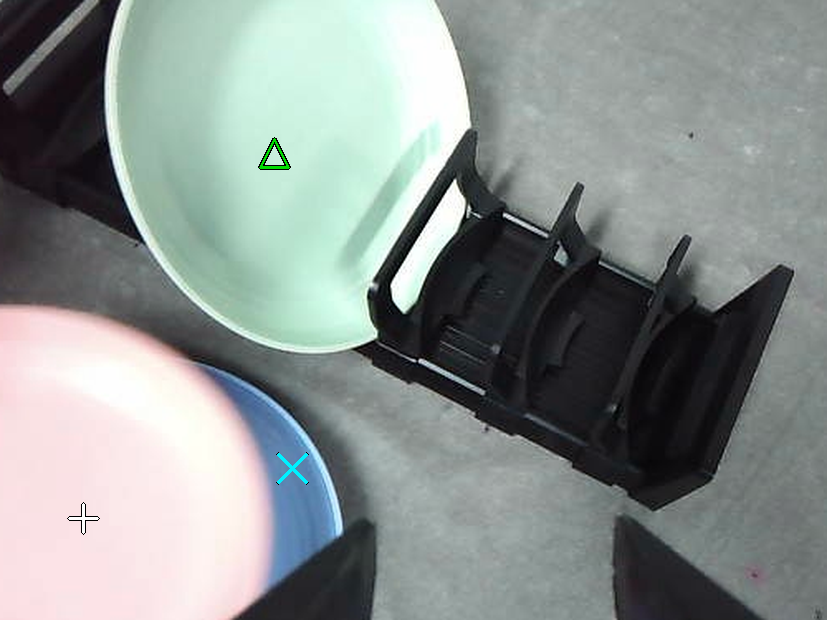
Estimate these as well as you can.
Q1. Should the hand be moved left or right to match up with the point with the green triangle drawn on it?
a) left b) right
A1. a

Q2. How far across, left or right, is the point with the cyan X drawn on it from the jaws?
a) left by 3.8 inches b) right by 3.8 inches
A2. a

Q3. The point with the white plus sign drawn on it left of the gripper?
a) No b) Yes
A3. b

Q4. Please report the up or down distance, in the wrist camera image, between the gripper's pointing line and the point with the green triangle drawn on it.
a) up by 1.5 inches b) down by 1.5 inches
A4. a

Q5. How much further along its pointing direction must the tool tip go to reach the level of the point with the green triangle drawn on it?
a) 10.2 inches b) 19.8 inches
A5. a

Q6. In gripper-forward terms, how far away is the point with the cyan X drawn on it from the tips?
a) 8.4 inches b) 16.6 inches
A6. a

